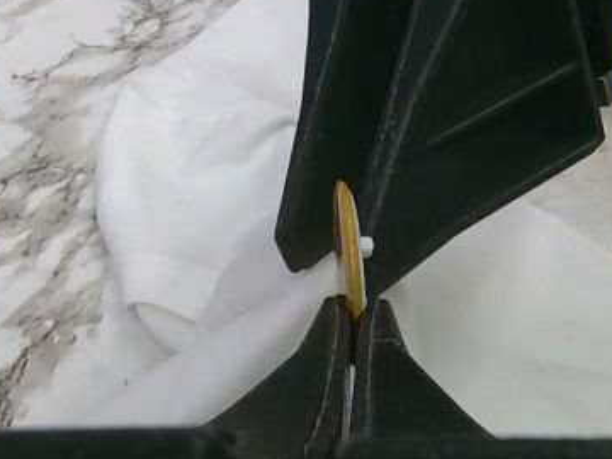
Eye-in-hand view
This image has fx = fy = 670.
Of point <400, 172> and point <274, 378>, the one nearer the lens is point <274, 378>.
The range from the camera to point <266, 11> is 543 mm.
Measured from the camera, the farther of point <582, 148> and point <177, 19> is point <177, 19>.
